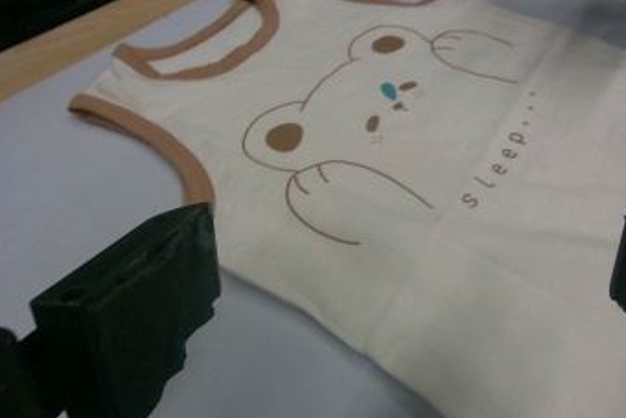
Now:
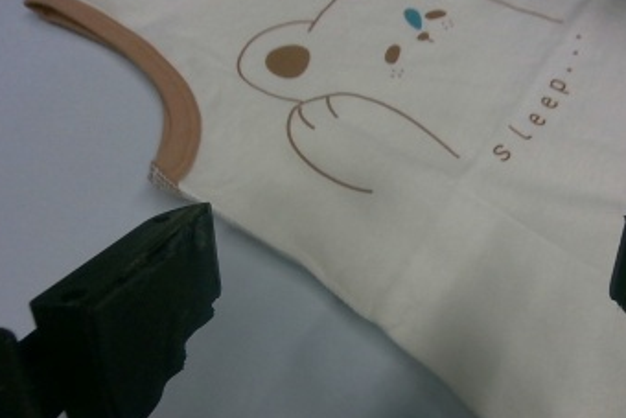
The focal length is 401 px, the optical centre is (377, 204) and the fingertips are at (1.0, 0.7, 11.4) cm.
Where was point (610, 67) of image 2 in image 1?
[561, 117]
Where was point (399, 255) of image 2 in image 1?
[384, 295]
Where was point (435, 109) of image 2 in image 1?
[411, 168]
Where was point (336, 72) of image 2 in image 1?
[325, 143]
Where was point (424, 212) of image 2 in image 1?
[404, 257]
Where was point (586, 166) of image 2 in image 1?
[544, 206]
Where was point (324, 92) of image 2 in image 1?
[317, 162]
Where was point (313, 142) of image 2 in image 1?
[309, 205]
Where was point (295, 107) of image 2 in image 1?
[292, 176]
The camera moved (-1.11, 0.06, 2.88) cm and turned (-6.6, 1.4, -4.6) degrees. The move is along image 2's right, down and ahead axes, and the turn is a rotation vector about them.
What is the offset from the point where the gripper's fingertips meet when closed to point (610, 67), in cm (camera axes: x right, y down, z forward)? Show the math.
Same point in image 1: (561, 117)
Lens distortion: small
Corrected for the turn = (561, 117) rotated by (6.6, -1.4, 4.6) degrees = (563, 84)
Shift in x = 563 − 610 = -47 px
Pixels from centre = 563 − 377 = 186 px
Depth = (focal length × move right − pixels from centre × move ahead) ÷ shift = (401 × (-1.11) − 186 × 2.88) ÷ (-47) = (-445.11 − 535.68) ÷ (-47) = -980.79 ÷ (-47) = 20.9 cm
Right of the camera ≈ 12.3 cm
Down from the camera ≈ -7.3 cm
From the fingertips = (right, down, depth) − fingertips = (12.3, -7.3, 20.9) − (1.0, 0.7, 11.4) = (11.3, -8.0, 9.5) cm
Is that point where the fingertips would close? no
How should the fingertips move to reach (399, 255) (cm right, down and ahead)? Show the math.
Same point in image 1: (384, 295)
Lens distortion: small
Corrected for the turn = (384, 295) rotated by (6.6, -1.4, 4.6) degrees = (369, 247)
Shift in x = 369 − 399 = -30 px
Pixels from centre = 369 − 377 = -8 px
Depth = (focal length × move right − pixels from centre × move ahead) ÷ shift = (401 × (-1.11) − (-8) × 2.88) ÷ (-30) = (-445.11 − (-23.04)) ÷ (-30) = -422.07 ÷ (-30) = 14.1 cm
Right of the camera = (x − centre x) × depth ÷ focal length = (399 − 377) × 14.1 ÷ 401 = 0.8 cm
Down from the camera = (y − centre y) × depth ÷ focal length = (255 − 204) × 14.1 ÷ 401 = 1.8 cm
From the fingertips = (right, down, depth) − fingertips = (0.8, 1.8, 14.1) − (1.0, 0.7, 11.4) = (-0.2, 1.1, 2.7) cm
Is that point where the fingertips would close? no
